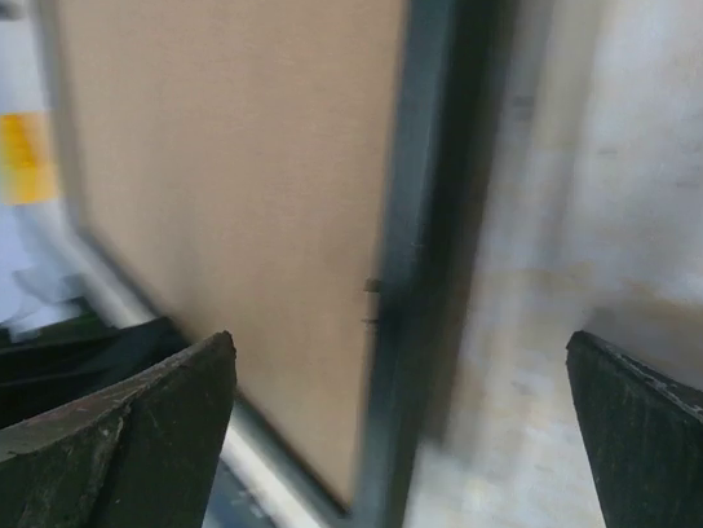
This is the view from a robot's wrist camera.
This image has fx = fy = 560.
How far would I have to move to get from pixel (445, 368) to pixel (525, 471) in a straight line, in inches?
~1.7 inches.

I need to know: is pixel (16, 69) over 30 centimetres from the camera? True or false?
True.

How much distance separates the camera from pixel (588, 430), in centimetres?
~12.9 centimetres.

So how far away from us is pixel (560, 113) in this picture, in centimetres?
~13.1 centimetres.

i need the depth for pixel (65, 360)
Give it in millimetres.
~286 millimetres.

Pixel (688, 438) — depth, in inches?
~3.2 inches.

